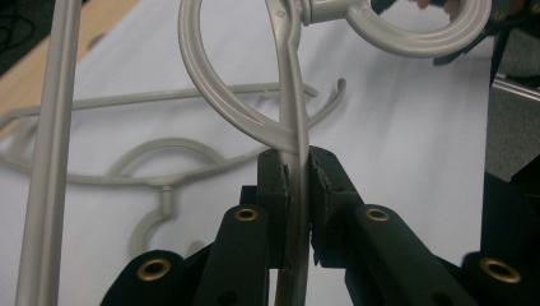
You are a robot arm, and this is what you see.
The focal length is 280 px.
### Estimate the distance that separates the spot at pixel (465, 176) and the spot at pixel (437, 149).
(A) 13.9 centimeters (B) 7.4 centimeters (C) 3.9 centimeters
C

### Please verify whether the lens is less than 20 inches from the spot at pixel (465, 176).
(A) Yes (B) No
A

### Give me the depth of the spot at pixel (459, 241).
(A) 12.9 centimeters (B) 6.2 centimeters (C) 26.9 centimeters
C

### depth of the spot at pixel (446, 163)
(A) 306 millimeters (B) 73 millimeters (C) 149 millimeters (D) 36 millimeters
A

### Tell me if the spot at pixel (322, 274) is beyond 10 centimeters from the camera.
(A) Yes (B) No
A

